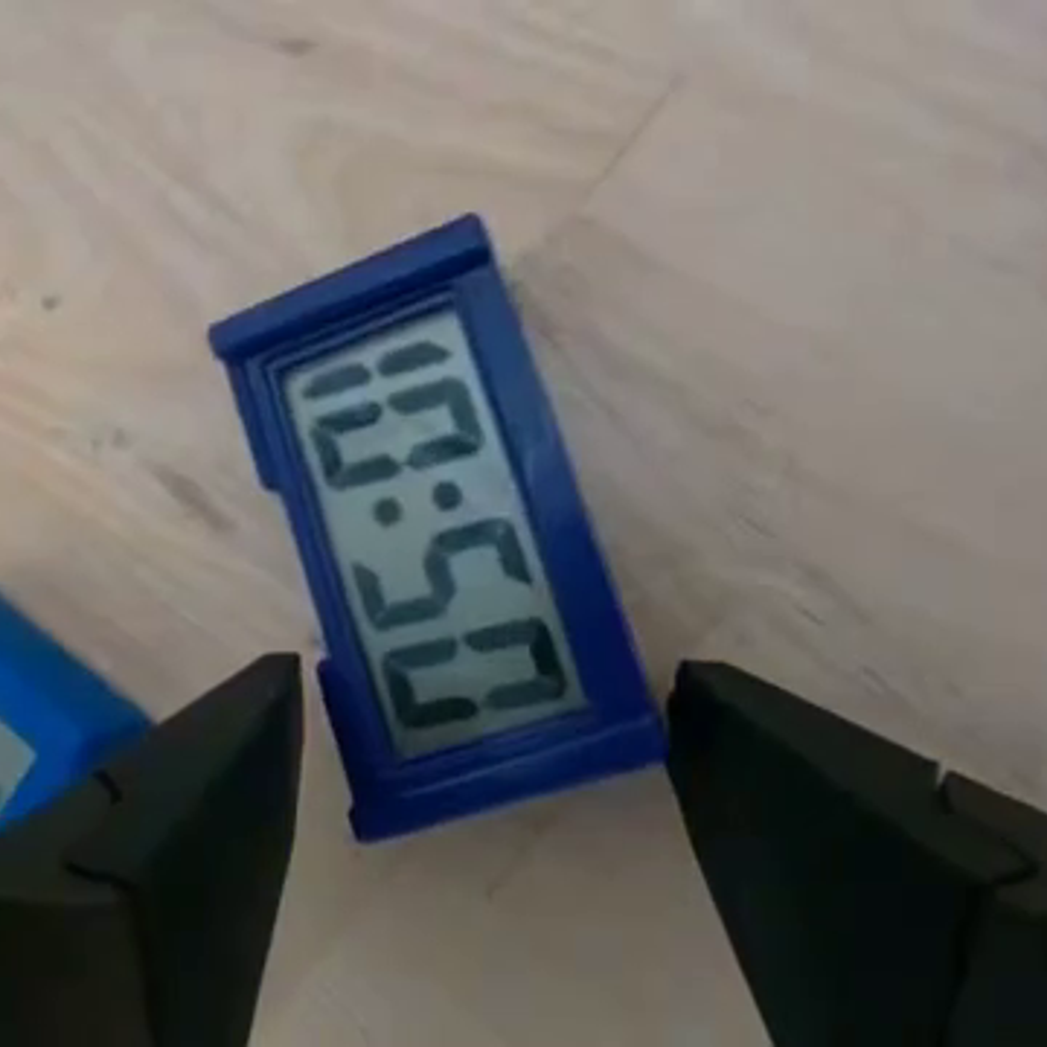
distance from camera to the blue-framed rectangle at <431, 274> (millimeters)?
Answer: Roughly 97 mm.
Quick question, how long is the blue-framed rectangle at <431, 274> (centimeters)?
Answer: Roughly 5.6 cm.
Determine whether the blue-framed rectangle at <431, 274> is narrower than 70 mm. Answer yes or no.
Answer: Yes.
